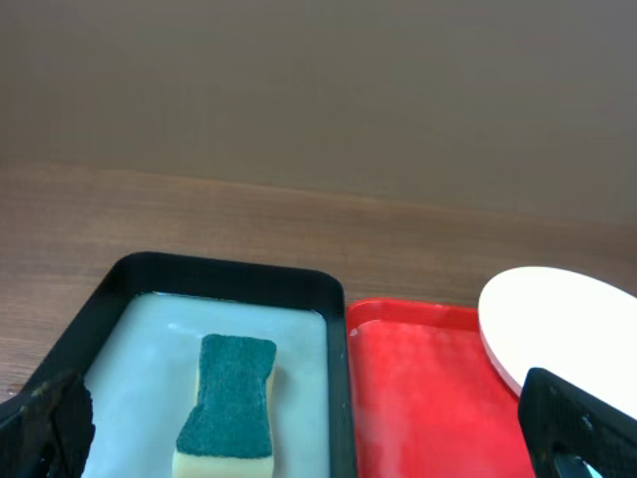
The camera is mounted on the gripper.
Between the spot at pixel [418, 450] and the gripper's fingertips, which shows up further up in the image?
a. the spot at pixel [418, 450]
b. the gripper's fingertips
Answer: b
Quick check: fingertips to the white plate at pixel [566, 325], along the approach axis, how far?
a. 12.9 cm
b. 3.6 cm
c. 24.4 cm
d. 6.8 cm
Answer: c
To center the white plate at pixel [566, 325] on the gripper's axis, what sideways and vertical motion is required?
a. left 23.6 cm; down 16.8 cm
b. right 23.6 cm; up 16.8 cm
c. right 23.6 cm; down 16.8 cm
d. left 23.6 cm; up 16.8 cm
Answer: c
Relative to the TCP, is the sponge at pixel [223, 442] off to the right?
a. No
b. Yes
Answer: a
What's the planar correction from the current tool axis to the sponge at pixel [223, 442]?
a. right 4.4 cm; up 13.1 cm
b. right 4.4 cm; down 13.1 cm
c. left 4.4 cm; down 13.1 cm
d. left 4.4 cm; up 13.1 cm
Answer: c
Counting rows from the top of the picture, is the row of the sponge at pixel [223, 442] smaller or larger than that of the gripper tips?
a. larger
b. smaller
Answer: a
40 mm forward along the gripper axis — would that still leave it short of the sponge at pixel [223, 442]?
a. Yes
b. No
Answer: a
